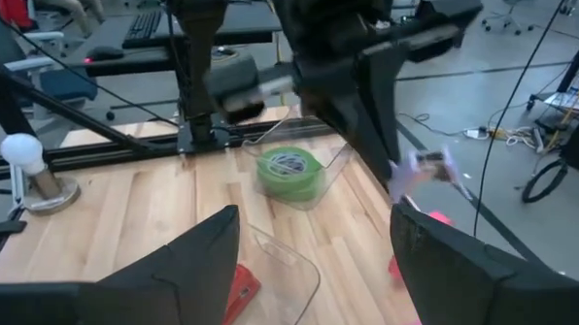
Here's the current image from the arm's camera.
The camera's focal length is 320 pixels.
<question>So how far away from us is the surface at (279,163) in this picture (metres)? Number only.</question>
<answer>0.657</answer>
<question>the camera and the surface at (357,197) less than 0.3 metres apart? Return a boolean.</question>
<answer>false</answer>
